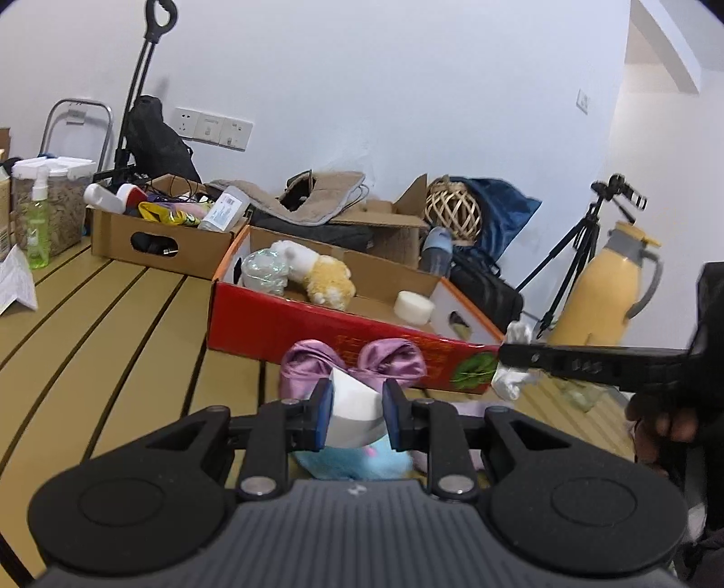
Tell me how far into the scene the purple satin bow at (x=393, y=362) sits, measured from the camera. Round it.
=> 11 inches
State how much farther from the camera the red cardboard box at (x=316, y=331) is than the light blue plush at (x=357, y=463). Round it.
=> 4 inches
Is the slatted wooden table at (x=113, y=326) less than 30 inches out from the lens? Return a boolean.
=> true
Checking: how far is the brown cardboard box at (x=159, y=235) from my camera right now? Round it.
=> 15 inches
